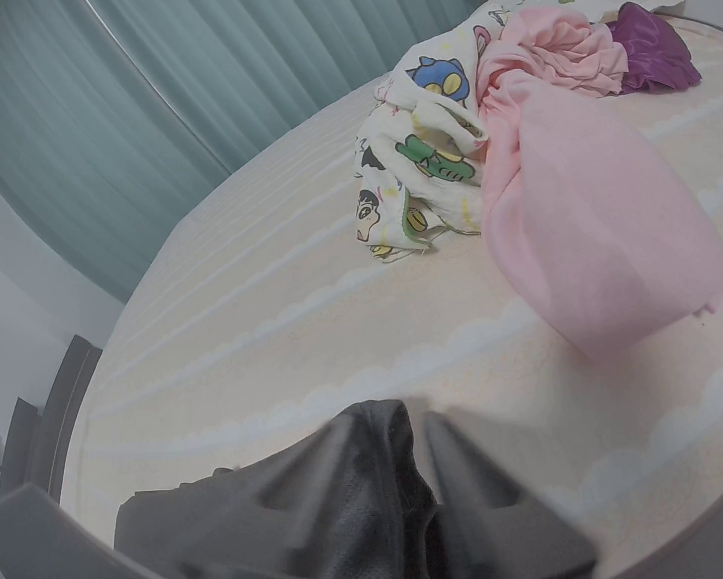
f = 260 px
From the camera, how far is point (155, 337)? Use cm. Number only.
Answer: 35.7
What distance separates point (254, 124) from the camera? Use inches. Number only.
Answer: 45.5
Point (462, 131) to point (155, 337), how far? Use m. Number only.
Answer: 0.485
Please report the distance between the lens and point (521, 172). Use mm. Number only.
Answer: 99
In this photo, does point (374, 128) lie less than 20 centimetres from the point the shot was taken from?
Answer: yes
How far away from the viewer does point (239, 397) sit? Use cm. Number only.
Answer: 17.1
